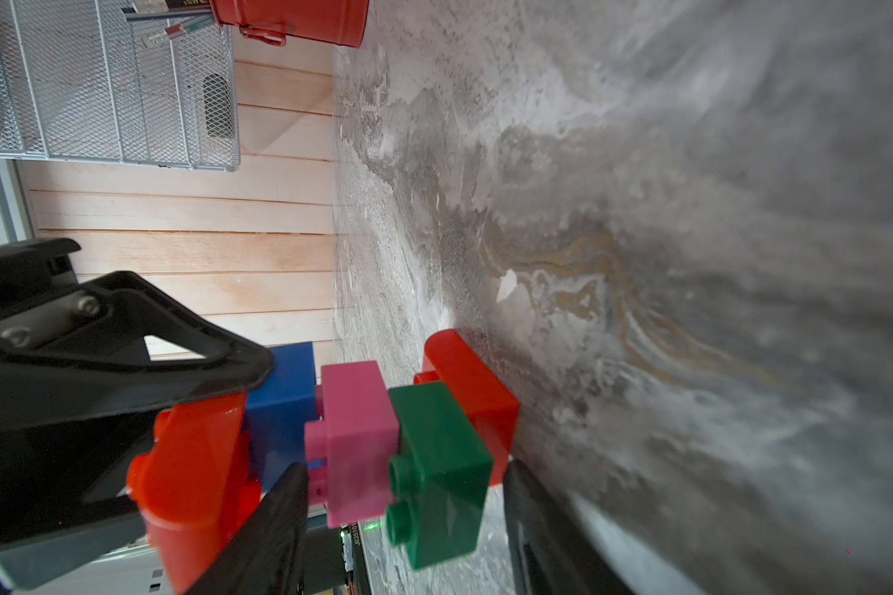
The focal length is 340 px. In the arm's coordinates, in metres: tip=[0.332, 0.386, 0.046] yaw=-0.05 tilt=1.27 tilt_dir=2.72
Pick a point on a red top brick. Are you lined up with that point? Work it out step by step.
Red top brick: pixel (192, 477)
Where the gripper would land if lowered straight down: (517, 458)
Error right in the picture ≈ -0.002 m
Error up in the picture ≈ 0.010 m (measured in the arm's xy plane; from this camera angle, the point appears below the landing spot)
Picture right, in the arm's axes = (cos(yaw), sin(yaw)) = (cos(-0.05), sin(-0.05)) = (0.999, -0.050)
Picture up, in the arm's axes = (-sin(yaw), cos(yaw)) = (0.050, 0.999)
Move = error right * picture right + error up * picture up = -0.002 * (0.999, -0.050) + 0.010 * (0.050, 0.999) = (-0.001, 0.010) m
Target = tip + move = (0.332, 0.386) + (-0.001, 0.010) = (0.331, 0.396) m
Distance to move = sqrt((-0.001)^2 + 0.010^2) = 0.010 m
Lined up (within 0.02 m)? 0.010 < 0.02, so yes
